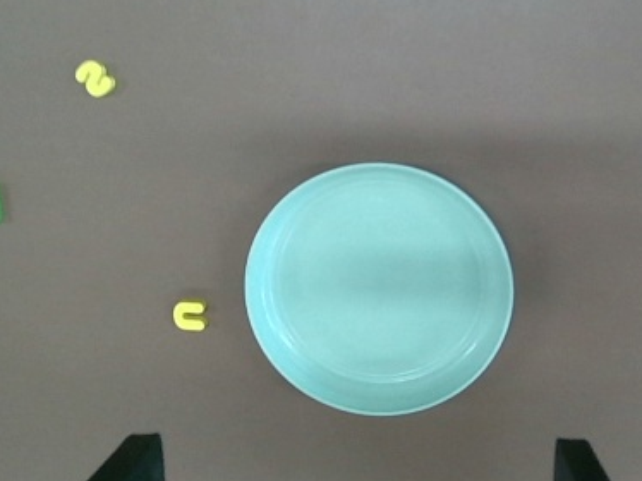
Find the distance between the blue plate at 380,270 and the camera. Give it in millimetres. Depth: 507 mm.
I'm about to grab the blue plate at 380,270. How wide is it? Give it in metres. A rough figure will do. Approximately 0.20 m.
